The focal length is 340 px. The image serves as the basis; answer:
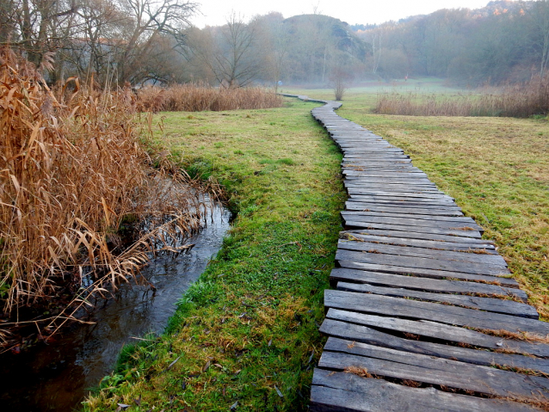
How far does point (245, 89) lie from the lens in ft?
47.4

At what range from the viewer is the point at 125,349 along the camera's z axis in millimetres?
2047

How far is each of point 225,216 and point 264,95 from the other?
11293mm

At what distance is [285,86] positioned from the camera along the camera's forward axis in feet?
136

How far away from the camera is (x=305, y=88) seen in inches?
1609

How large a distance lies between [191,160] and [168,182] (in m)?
1.71

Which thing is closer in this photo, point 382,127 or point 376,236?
point 376,236

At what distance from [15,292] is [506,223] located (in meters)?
4.25

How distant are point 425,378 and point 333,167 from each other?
4.16 m

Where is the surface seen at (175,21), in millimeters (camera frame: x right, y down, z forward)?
(-4922, -9243, 16859)

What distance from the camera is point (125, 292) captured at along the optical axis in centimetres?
271

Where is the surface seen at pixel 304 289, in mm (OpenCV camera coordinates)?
(213, 600, 2424)

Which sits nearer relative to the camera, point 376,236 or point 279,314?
point 279,314

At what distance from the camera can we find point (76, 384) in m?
1.88

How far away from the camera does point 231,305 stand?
7.52 feet

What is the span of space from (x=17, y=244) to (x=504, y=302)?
114 inches

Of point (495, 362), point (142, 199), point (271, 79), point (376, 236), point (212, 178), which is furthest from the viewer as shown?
point (271, 79)

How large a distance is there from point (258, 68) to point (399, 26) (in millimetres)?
49268

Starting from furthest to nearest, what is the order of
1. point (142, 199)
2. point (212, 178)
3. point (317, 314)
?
point (212, 178), point (142, 199), point (317, 314)

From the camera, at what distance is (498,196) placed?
4020mm

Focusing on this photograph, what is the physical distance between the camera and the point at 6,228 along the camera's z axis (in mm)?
2121

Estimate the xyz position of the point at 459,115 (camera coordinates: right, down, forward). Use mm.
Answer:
(6658, -3244, 12117)

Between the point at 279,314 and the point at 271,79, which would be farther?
the point at 271,79
